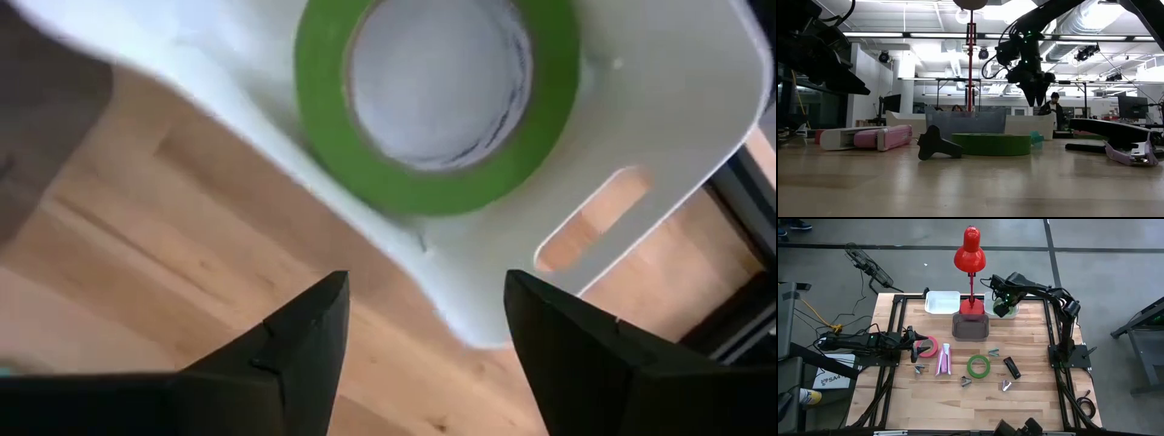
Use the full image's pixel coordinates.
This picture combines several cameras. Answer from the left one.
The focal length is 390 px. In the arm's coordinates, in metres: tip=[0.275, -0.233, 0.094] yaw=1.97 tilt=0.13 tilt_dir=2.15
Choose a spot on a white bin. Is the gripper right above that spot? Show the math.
White bin: at (679, 109)
Where the gripper would land: (399, 205)
Error right in the image ~ 0.107 m
Error up in the image ~ 0.044 m
Image right, in the arm's axes = (cos(yaw), sin(yaw)) = (cos(1.97), sin(1.97)) = (-0.389, 0.921)
Image up, in the arm's axes = (-sin(yaw), cos(yaw)) = (-0.921, -0.389)
Move = error right * image right + error up * image up = 0.107 * (-0.389, 0.921) + 0.044 * (-0.921, -0.389) = (-0.082, 0.081) m
Target = tip + move = (0.275, -0.233) + (-0.082, 0.081) = (0.193, -0.152) m
Distance to move = sqrt((-0.082)**2 + 0.081**2) = 0.115 m
Lined up (within 0.02 m)? 0.115 >= 0.02, so no
